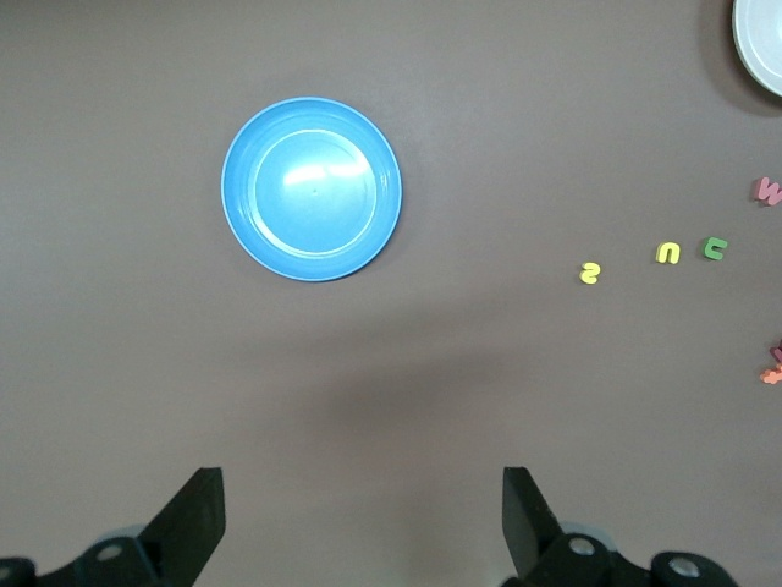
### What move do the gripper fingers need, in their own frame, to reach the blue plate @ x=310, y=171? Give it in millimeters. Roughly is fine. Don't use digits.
left: eighty-four millimetres, up: one hundred seventy-one millimetres and forward: three hundred seventy-nine millimetres

